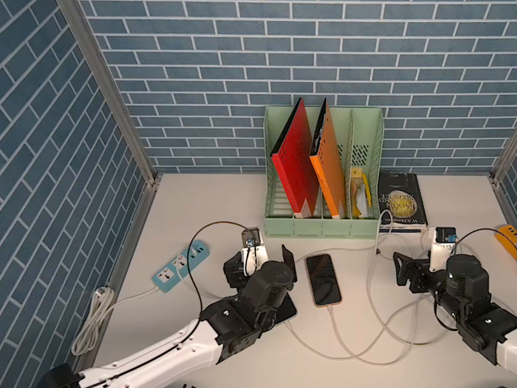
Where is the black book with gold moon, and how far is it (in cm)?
(399, 193), 114.8 cm
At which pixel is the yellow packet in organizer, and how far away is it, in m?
(360, 195), 1.118 m
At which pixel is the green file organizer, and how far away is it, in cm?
(357, 133), 105.7 cm
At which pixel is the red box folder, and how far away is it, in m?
(293, 160), 0.860 m
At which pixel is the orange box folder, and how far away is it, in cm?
(325, 156), 87.4 cm
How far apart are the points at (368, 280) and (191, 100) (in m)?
0.711
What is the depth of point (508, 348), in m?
0.559
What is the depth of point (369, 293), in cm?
97.5
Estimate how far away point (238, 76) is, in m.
0.995
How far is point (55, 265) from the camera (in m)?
0.808
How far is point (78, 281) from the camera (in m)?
0.888
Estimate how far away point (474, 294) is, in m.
0.616
